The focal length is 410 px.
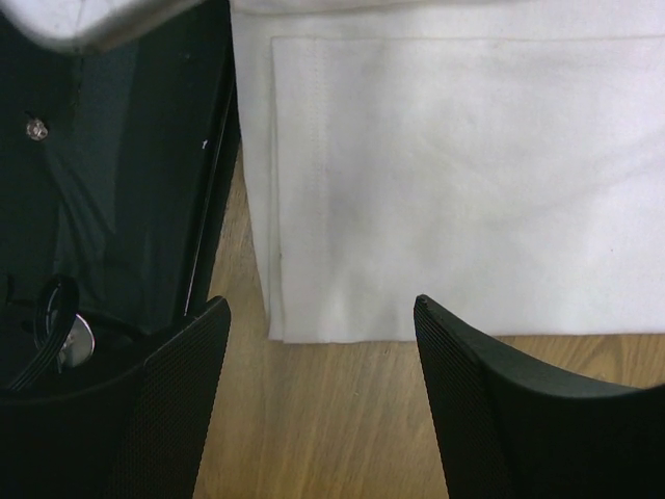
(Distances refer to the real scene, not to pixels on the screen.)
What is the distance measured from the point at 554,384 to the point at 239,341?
0.15 metres

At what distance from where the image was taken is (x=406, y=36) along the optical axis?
16.8 cm

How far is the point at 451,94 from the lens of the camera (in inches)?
6.71

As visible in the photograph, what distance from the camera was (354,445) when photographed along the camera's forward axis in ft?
0.66

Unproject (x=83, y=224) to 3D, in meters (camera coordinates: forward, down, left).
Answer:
(0.190, -0.013, 0.118)

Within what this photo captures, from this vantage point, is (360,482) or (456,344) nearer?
(456,344)

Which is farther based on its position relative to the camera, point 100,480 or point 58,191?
point 58,191

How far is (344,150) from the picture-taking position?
17.7 centimetres

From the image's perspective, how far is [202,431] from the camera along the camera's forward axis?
0.12m

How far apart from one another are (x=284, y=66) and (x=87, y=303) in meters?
0.15

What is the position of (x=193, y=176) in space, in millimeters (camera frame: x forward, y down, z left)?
(184, -34, 64)

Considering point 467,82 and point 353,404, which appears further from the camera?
point 353,404

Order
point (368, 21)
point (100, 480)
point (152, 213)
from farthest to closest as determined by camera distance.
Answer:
1. point (152, 213)
2. point (368, 21)
3. point (100, 480)

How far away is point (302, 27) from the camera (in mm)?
170

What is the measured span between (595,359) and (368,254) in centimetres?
11.6

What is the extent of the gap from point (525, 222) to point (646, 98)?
2.71 inches

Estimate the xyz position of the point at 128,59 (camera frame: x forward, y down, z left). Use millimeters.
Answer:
(176, -84, 90)

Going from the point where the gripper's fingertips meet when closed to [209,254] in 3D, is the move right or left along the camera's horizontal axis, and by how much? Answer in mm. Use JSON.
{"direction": "left", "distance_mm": 53}

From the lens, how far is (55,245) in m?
0.19

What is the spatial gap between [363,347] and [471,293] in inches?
2.19

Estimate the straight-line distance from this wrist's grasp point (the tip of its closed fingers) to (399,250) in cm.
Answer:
5.2

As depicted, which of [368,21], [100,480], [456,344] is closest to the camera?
[100,480]

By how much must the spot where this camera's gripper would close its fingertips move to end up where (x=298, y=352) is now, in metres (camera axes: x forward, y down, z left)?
(0.046, 0.029, 0.011)

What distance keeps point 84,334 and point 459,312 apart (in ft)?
0.59

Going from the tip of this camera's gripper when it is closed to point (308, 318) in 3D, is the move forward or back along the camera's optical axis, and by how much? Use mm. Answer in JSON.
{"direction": "forward", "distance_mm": 43}

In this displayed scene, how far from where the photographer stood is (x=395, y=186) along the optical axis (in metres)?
0.18

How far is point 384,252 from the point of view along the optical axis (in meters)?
0.18
